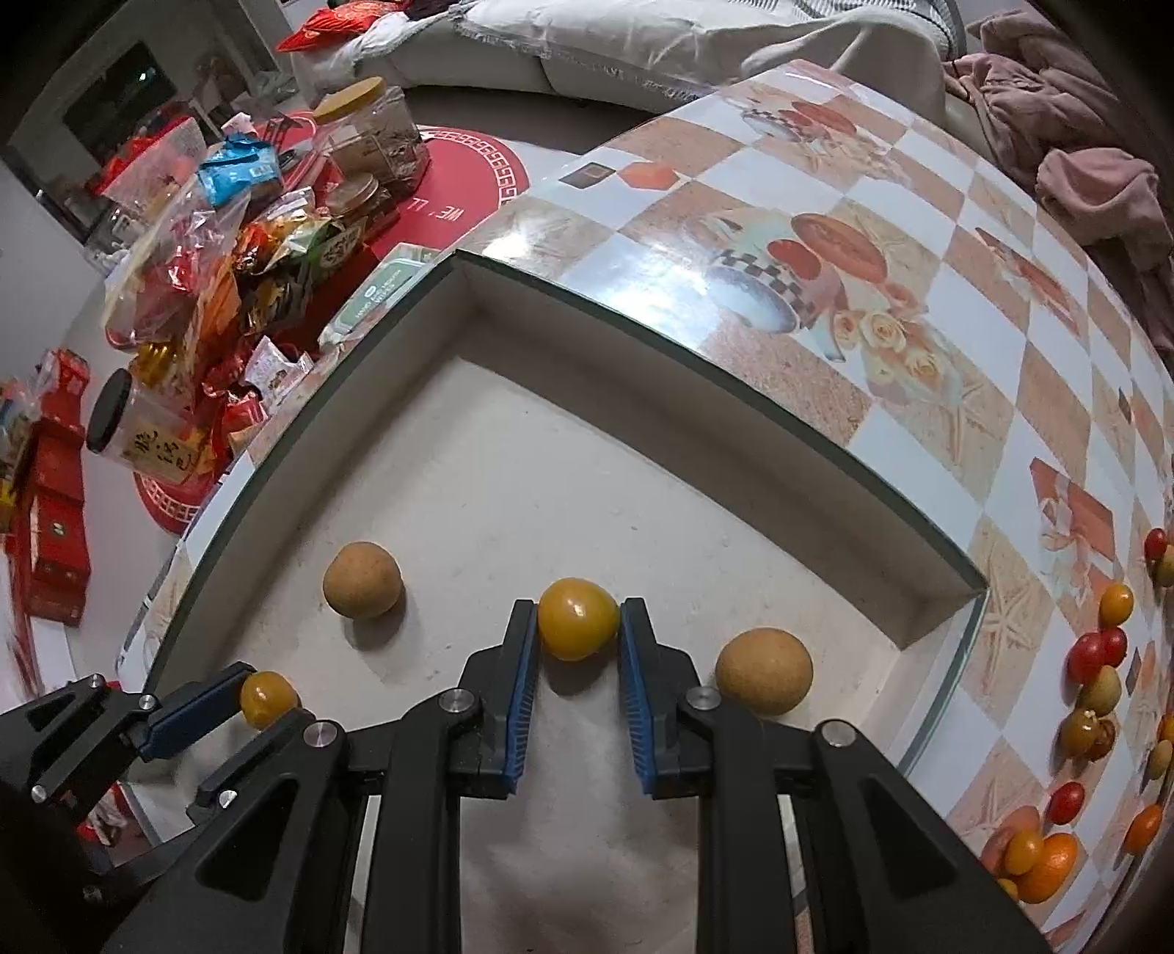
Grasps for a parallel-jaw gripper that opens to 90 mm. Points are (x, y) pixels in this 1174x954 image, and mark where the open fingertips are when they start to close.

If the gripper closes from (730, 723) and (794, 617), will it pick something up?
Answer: Yes

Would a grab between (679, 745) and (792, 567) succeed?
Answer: Yes

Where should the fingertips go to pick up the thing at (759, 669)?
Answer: [[718, 730], [791, 600]]

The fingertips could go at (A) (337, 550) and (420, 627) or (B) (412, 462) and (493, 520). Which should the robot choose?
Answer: A

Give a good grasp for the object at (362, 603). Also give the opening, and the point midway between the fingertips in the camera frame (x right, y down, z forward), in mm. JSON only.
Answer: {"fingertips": [[365, 664], [382, 504]], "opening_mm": 54, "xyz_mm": [-67, 27, 135]}

